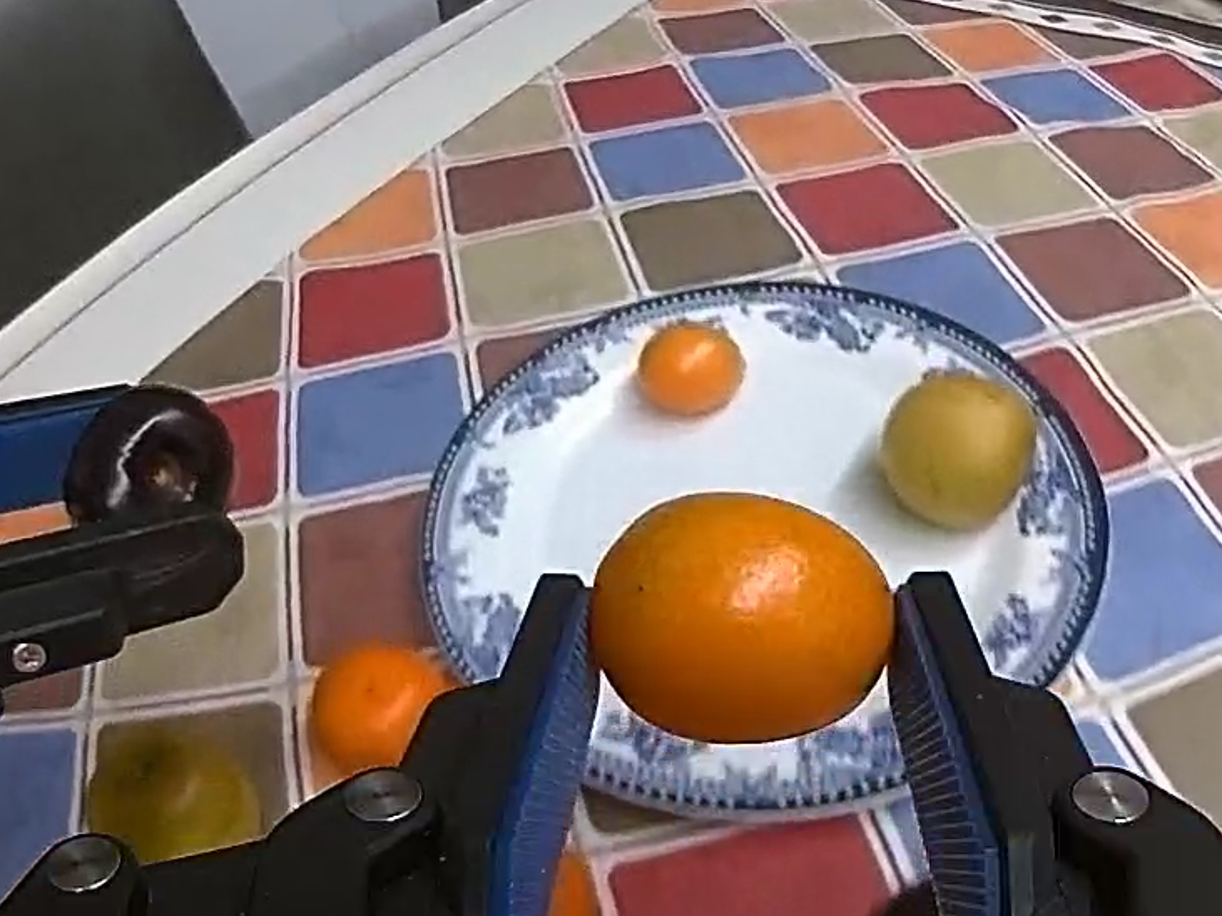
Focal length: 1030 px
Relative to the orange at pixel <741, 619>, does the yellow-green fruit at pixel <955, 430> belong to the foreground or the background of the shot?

the background

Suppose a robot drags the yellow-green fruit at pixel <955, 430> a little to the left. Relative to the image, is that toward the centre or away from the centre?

toward the centre

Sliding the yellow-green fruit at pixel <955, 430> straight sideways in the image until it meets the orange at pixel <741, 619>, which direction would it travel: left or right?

left

